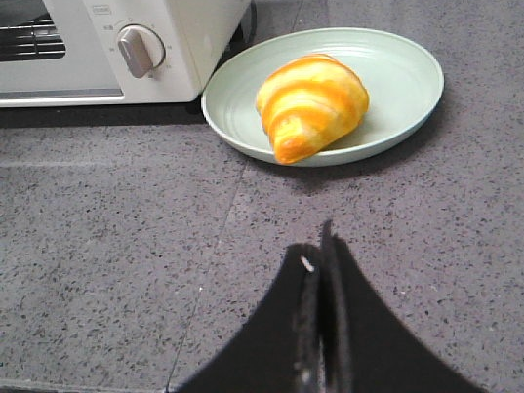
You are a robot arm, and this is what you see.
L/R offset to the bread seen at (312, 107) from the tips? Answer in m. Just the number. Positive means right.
-0.002
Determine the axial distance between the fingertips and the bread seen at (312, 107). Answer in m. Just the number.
0.205
